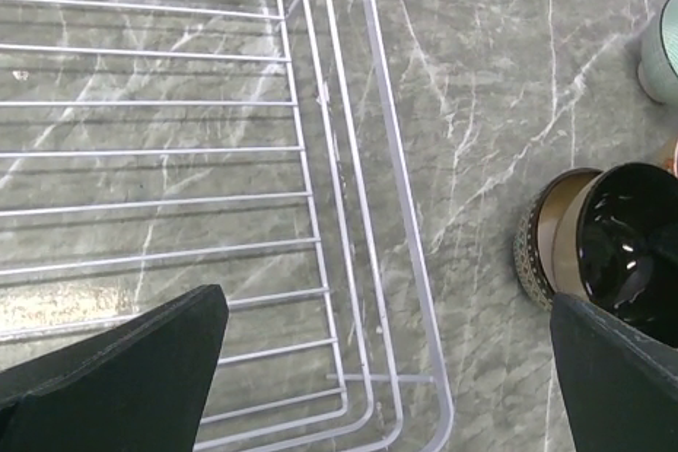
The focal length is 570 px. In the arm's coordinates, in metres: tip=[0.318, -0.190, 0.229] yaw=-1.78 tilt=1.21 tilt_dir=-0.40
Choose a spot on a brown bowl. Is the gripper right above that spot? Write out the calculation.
Brown bowl: pixel (532, 245)
Going straight down, the gripper lands at: (244, 354)
Gap right in the image ≈ 0.167 m
Gap up in the image ≈ 0.071 m
Image right, in the arm's axes = (cos(yaw), sin(yaw)) = (cos(-1.78), sin(-1.78)) = (-0.208, -0.978)
Image up, in the arm's axes = (-sin(yaw), cos(yaw)) = (0.978, -0.208)
Move = gap right * image right + gap up * image up = 0.167 * (-0.208, -0.978) + 0.071 * (0.978, -0.208) = (0.035, -0.178) m
Goal = tip + move = (0.318, -0.190) + (0.035, -0.178) = (0.353, -0.368) m
Length of the move = sqrt(0.035^2 + (-0.178)^2) = 0.181 m
Lined up (within 0.02 m)? 0.181 >= 0.02, so no
